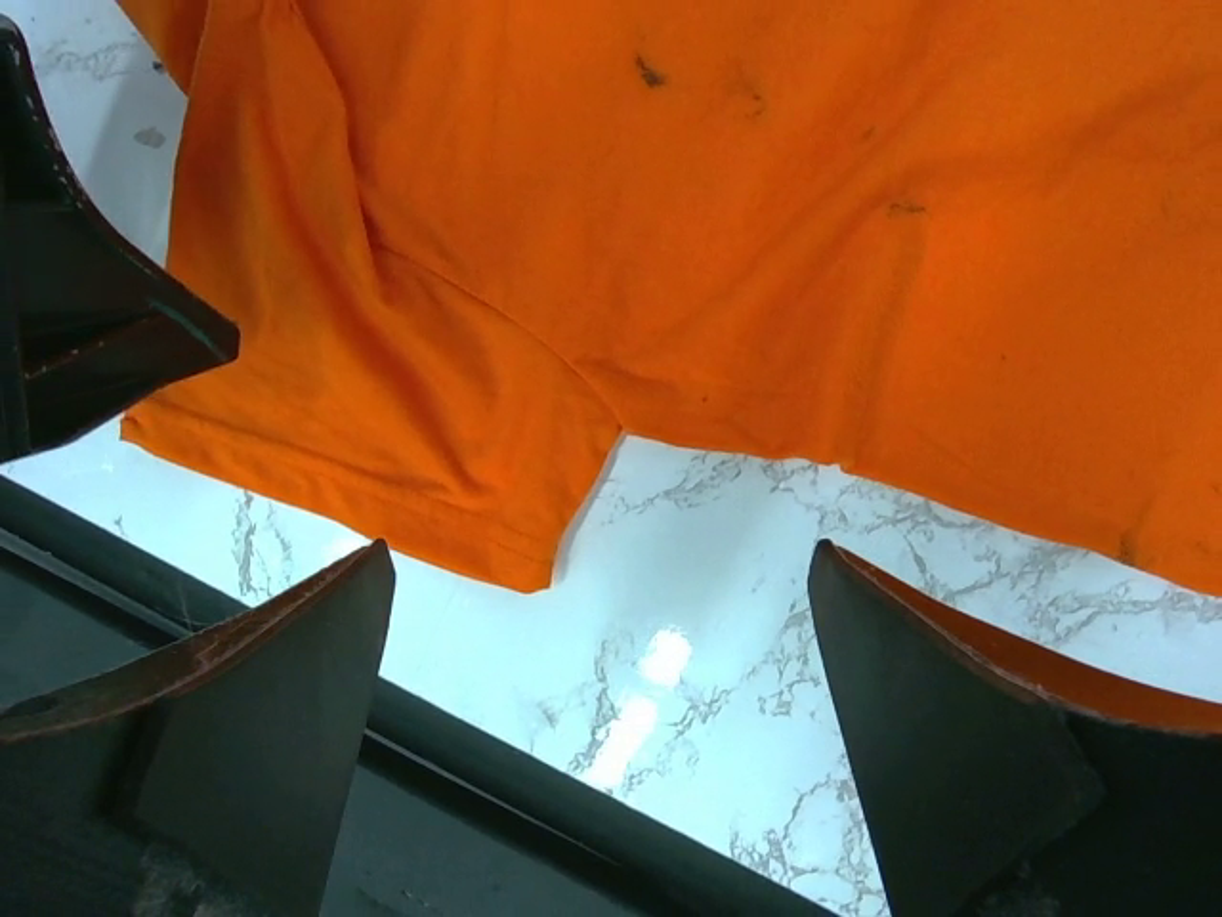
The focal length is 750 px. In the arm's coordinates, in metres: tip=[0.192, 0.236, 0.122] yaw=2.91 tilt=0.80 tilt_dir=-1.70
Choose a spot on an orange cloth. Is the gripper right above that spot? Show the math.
Orange cloth: at (898, 239)
Spot straight below the gripper: (633, 496)
Gap right in the image ≈ 0.086 m
Gap up in the image ≈ 0.085 m
Image right, in the arm's axes = (cos(yaw), sin(yaw)) = (cos(2.91), sin(2.91)) = (-0.973, 0.230)
Image up, in the arm's axes = (-sin(yaw), cos(yaw)) = (-0.230, -0.973)
Move = gap right * image right + gap up * image up = 0.086 * (-0.973, 0.230) + 0.085 * (-0.230, -0.973) = (-0.103, -0.063) m
New position = tip + move = (0.192, 0.236) + (-0.103, -0.063) = (0.089, 0.173) m
Length of the move = sqrt((-0.103)^2 + (-0.063)^2) = 0.121 m
Lined up (within 0.02 m)? 0.121 >= 0.02, so no
